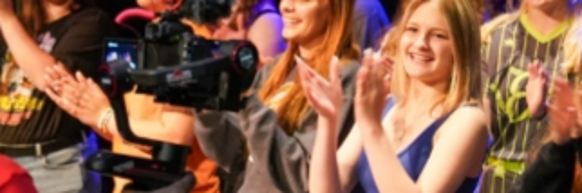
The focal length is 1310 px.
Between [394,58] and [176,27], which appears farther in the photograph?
[394,58]

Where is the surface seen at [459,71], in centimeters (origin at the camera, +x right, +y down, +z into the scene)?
(38, -6, 293)

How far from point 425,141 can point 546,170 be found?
51 centimetres

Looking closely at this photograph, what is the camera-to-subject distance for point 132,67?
81.0 inches

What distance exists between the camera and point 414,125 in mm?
2875

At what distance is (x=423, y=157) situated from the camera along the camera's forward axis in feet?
9.18

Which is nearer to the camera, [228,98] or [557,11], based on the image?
[228,98]

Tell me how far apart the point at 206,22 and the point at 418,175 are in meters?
0.74

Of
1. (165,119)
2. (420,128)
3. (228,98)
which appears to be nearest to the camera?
(228,98)

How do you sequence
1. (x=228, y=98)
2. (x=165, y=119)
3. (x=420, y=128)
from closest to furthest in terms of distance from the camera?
(x=228, y=98) → (x=420, y=128) → (x=165, y=119)

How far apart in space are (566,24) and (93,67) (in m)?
1.49

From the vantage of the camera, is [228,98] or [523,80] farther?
[523,80]

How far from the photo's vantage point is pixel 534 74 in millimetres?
2476

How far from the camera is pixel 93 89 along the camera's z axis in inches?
119

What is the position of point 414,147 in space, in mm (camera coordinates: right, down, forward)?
(265, 108, 2806)

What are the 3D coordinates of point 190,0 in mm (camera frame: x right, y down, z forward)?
(-168, -161, 2227)

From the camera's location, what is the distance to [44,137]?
13.6ft

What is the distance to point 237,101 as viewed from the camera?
6.61ft

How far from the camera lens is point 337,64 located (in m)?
2.76

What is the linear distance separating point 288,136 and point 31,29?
149 cm

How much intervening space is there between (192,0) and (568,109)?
0.68 metres

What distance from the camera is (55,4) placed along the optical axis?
4.33 meters

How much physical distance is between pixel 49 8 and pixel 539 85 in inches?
89.6
